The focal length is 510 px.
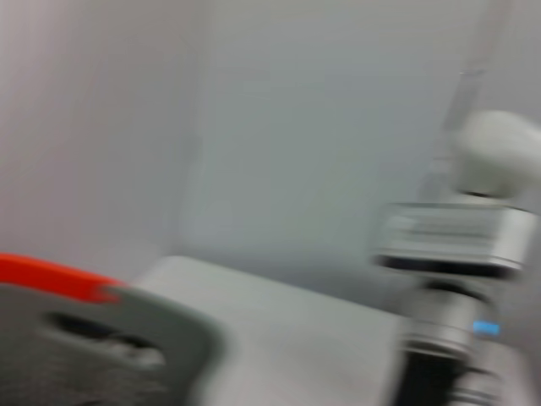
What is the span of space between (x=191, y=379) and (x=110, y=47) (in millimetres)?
375

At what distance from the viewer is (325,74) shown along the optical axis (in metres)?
0.764

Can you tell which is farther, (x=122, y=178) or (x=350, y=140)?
(x=350, y=140)

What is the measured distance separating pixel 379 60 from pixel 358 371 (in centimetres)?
42.9

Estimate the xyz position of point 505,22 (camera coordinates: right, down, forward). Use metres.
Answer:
(0.316, -0.241, 0.681)

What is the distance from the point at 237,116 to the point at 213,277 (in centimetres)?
26.0

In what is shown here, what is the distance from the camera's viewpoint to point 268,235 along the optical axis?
0.872 m

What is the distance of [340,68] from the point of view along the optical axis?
756mm

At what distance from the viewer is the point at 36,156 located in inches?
20.41

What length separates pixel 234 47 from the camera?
2.556 feet

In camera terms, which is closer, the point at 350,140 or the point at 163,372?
the point at 163,372

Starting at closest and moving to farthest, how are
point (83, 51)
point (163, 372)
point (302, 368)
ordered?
point (163, 372) → point (83, 51) → point (302, 368)

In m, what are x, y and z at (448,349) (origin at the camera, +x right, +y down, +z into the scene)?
(0.140, 0.109, 0.396)

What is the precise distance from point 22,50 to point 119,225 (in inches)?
11.45

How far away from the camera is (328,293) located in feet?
2.882

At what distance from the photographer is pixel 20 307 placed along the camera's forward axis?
1.450 ft

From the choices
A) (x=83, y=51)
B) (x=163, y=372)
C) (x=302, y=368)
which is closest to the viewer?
(x=163, y=372)

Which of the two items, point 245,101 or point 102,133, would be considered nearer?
point 102,133

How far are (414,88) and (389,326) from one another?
34.9cm

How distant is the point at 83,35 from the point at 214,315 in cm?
39.8

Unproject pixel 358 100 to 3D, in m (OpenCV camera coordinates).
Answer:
(0.140, -0.157, 0.766)

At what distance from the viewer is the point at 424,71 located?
731 millimetres

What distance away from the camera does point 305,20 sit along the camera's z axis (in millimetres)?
744
